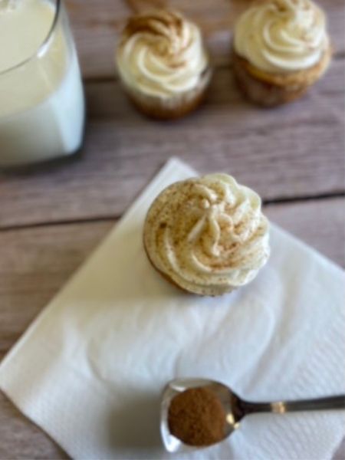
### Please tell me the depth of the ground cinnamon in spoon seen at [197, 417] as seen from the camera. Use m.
0.478 m or so.

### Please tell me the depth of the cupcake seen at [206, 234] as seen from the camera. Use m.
0.472 m or so.

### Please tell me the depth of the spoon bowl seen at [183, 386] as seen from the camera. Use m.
0.496 m or so.

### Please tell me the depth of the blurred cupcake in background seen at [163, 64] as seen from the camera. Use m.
0.541 m or so.

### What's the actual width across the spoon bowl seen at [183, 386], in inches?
Maybe 1.6 in.

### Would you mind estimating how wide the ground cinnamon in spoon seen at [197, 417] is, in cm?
Somewhere near 3.4 cm.

